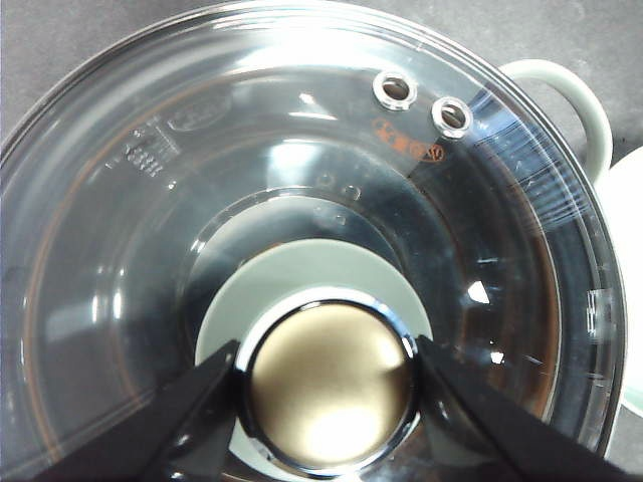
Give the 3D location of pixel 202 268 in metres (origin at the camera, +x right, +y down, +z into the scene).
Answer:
(-0.075, 0.016, 0.261)

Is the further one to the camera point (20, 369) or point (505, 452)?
point (20, 369)

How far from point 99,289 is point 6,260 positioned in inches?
2.38

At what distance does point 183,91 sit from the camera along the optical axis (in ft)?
0.55

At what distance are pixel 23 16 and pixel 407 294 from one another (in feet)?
1.02

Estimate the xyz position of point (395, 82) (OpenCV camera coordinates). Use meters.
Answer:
(0.021, -0.055, 0.160)

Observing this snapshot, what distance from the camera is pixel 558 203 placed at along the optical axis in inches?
7.24

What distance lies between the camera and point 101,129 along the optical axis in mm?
163

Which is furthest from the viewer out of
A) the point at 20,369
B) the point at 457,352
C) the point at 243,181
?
the point at 457,352

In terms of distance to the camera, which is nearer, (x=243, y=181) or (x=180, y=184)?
(x=180, y=184)

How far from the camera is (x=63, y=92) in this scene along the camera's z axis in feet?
0.50

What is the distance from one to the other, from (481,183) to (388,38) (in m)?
0.07

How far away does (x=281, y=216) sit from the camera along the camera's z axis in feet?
0.89

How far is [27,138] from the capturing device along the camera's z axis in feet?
0.50

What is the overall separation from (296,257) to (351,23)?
89mm

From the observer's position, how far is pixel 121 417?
8.53 inches

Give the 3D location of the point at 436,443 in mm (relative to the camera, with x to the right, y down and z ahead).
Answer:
(23, 47, 105)

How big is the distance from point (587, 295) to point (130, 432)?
0.17 m

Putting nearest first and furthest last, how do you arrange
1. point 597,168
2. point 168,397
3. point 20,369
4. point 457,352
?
point 168,397, point 20,369, point 597,168, point 457,352

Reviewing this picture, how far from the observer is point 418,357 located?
11.7cm

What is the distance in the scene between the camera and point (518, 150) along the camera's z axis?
7.06 inches

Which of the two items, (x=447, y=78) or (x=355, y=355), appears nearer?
(x=355, y=355)

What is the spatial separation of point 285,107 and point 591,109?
0.13 m
